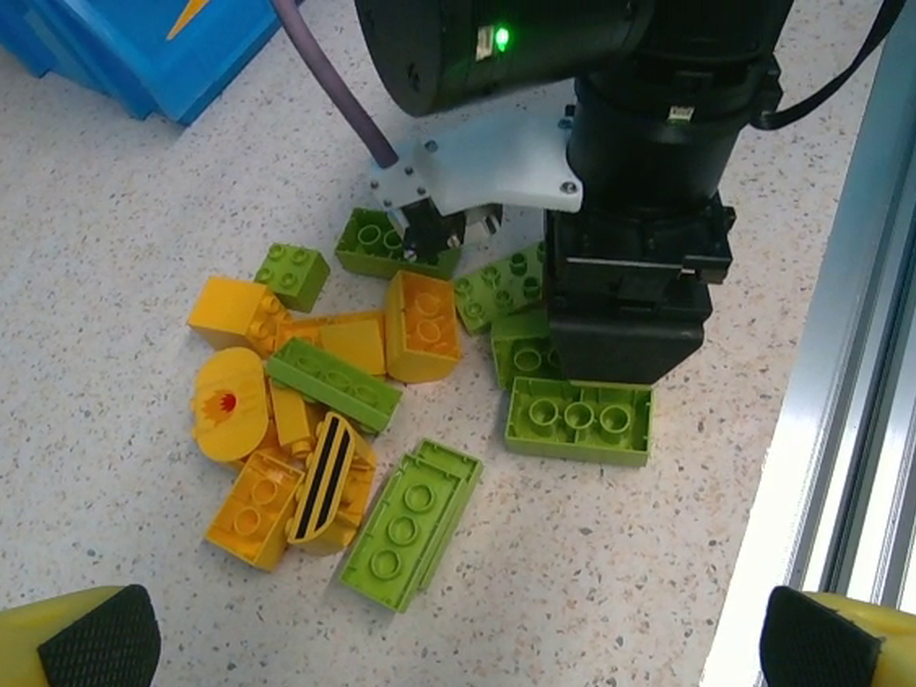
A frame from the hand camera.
- the orange lego at (425, 350) real width (centimeters): 3.5
- the orange lego at (425, 350) estimated length (centimeters): 5.5
- camera range to the blue plastic bin at (117, 48) (centimeters): 38.9
